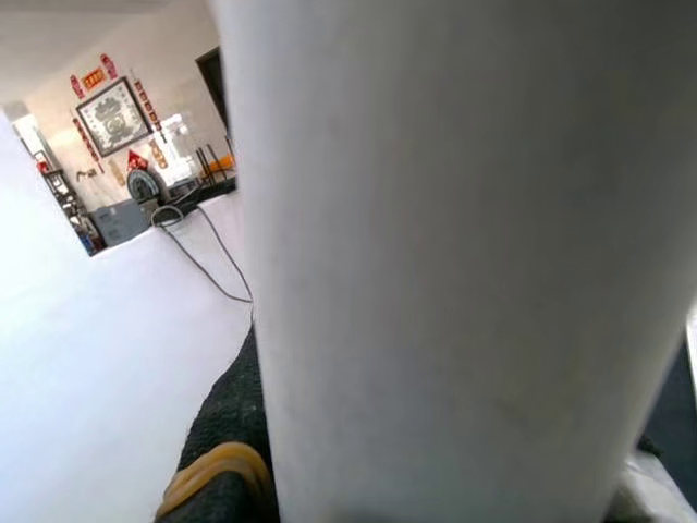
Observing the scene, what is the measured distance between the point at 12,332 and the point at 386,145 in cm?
112.9

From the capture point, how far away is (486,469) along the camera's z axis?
0.060 meters

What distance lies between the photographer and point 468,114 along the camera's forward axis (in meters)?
0.045

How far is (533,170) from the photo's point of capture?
46 mm

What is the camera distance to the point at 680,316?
0.054m

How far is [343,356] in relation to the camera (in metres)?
0.056

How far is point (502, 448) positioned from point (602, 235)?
31 millimetres

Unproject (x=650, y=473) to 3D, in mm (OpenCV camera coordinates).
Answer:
(45, 32, 65)

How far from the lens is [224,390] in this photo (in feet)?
0.233

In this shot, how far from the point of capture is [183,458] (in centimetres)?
6.3

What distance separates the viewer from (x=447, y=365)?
54 mm

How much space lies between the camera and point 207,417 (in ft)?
0.221

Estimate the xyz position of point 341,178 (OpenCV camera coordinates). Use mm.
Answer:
(-1, -9, 49)

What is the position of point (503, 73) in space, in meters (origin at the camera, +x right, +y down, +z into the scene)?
(0.016, -0.019, 0.045)

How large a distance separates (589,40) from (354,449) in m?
0.057

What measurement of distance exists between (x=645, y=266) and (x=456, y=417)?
2.9 cm

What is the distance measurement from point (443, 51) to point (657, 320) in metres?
0.041

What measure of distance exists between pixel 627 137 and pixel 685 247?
15 mm
